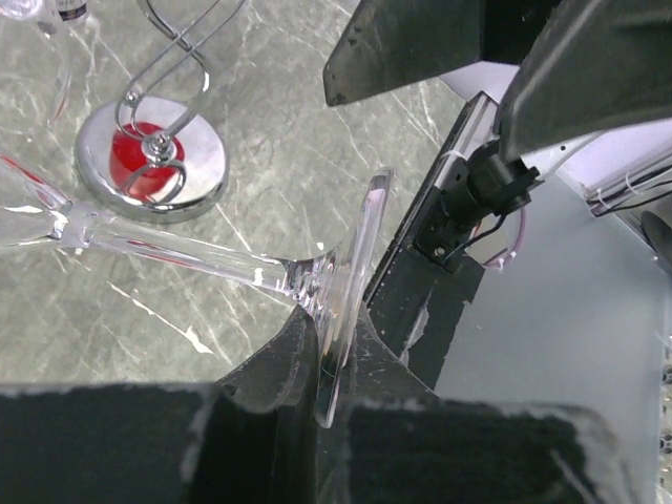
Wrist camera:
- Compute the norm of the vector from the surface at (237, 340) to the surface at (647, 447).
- approx 621 mm
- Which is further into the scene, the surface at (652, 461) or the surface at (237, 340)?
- Looks like the surface at (652, 461).
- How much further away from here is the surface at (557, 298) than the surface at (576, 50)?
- 588 mm more distance.
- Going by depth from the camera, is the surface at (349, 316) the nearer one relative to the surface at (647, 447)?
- Yes.
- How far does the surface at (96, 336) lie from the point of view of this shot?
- The surface at (96, 336) sits about 399 mm away.
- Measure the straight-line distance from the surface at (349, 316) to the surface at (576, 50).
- roughly 81 mm
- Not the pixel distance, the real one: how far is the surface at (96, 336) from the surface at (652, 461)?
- About 747 mm.
